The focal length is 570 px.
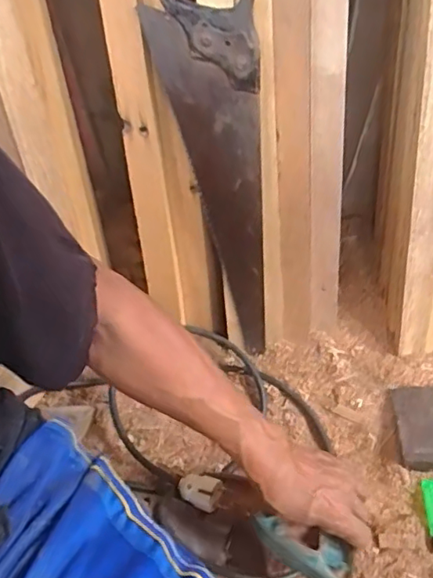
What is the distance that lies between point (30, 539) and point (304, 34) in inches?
20.02

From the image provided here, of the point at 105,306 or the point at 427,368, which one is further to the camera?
the point at 427,368

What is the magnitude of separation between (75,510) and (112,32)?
44.5 cm

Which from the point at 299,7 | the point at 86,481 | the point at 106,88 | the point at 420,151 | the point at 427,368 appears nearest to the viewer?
the point at 86,481

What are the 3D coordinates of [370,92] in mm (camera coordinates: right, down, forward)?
(243, -307, 899)

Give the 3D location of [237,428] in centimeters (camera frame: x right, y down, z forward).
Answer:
(2.0, 12.9, 51.7)

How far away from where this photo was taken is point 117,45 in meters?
0.594

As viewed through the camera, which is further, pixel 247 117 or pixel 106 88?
pixel 106 88

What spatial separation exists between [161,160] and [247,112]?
11.4 cm

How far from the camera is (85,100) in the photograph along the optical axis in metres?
0.886

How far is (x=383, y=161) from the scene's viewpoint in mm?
863

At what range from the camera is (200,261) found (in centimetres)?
73.8

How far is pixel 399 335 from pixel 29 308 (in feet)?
1.817

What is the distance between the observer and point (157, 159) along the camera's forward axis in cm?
65.9

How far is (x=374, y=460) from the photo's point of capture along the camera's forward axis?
68.2 centimetres

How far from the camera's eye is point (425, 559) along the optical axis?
0.595m

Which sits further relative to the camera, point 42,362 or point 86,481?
point 86,481

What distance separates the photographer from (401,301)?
752 mm

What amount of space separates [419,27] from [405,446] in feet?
1.587

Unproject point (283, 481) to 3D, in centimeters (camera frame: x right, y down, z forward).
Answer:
(6.4, 18.4, 52.9)

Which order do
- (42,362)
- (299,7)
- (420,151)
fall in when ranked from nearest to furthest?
(42,362), (299,7), (420,151)

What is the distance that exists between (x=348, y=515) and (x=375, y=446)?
0.566 ft

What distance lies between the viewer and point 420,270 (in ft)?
2.323
